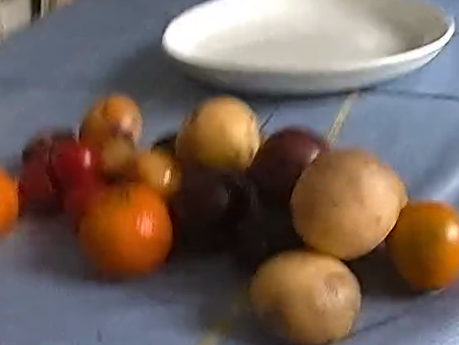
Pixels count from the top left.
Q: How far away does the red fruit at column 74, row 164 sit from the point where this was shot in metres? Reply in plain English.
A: 0.271 m from the camera.
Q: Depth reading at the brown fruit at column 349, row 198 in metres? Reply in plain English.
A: 0.194 m.
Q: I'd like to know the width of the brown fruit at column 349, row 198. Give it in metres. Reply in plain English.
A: Something like 0.040 m.
